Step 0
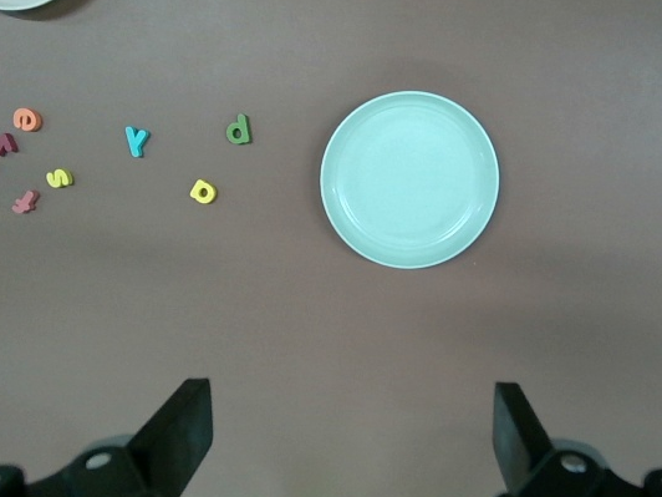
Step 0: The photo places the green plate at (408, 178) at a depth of 55.7 cm.
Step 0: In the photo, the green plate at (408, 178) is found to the right of the gripper.
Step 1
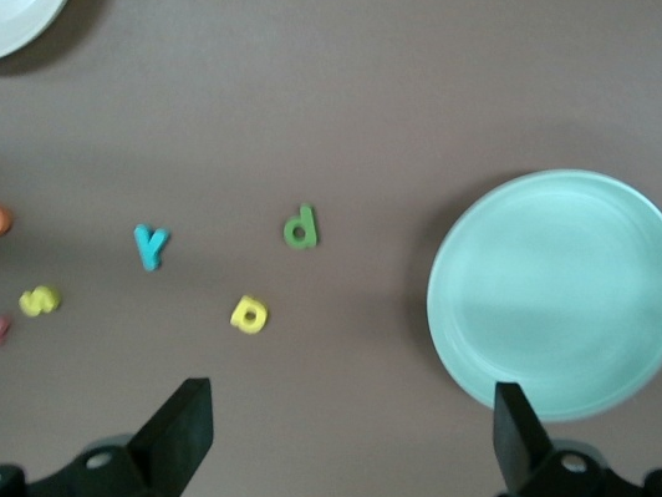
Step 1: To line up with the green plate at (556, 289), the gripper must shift right.
